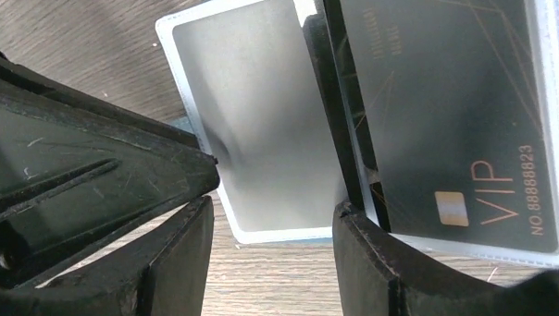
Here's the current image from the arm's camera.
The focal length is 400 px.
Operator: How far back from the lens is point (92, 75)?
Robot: It's roughly 20.2 cm from the lens.
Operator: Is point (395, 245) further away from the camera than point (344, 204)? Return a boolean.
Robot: false
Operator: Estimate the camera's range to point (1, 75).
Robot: I'd say 12.7 cm.
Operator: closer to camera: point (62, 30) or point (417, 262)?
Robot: The closer one is point (417, 262).
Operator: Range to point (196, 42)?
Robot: Roughly 14.2 cm.
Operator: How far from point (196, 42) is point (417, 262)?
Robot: ~10.3 cm
